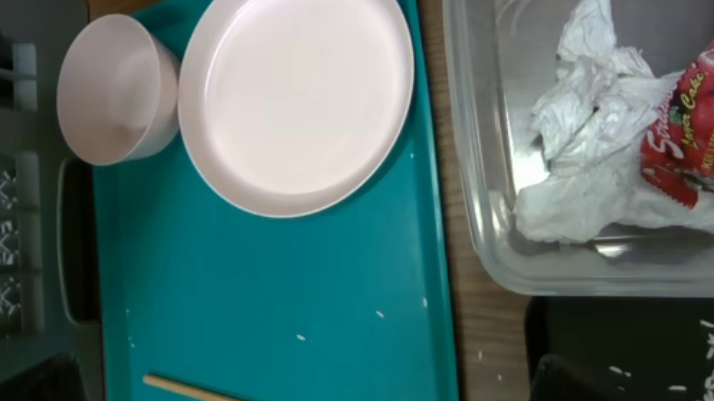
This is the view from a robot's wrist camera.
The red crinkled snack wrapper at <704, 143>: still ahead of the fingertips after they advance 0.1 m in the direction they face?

Yes

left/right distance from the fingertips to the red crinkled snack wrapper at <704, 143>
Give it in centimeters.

Something like 17.4 cm to the right.

